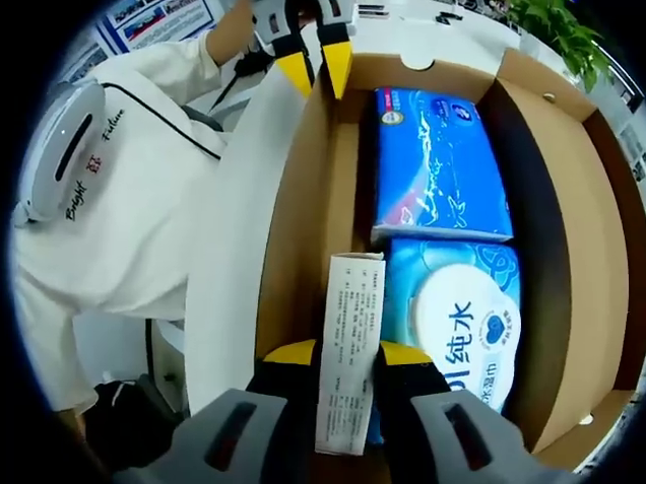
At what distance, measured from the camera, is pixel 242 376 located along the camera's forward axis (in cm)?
15.8

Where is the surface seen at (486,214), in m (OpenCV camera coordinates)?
(0.101, -0.018, 0.105)

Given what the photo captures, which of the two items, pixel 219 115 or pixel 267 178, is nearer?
pixel 267 178

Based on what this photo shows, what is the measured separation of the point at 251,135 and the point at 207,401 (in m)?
0.313

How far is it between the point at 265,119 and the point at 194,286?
21.8 cm

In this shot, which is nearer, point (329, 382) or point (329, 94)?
point (329, 382)

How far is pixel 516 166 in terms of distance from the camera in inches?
3.95

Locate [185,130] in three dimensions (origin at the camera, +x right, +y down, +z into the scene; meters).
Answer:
(-0.204, -0.162, 0.232)

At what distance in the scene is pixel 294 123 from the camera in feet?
0.741

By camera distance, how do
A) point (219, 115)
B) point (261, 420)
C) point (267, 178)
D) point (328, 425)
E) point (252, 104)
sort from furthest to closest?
point (219, 115) > point (252, 104) > point (267, 178) > point (328, 425) > point (261, 420)

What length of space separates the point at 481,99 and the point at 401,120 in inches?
3.87

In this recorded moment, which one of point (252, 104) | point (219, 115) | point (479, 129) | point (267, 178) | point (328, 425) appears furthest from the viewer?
point (219, 115)

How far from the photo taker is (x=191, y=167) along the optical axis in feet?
0.756

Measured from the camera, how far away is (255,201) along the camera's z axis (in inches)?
8.01

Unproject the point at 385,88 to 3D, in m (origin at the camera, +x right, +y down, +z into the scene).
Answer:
(0.051, -0.135, 0.146)

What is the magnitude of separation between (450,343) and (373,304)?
0.047 m

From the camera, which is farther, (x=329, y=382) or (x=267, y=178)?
(x=267, y=178)

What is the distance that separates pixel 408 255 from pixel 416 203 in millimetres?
31

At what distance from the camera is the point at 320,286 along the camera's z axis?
164mm

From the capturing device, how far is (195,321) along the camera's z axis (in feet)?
0.596

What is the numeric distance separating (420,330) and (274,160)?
0.205 m

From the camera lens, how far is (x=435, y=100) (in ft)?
0.440

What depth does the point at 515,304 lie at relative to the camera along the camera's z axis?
3.21 inches
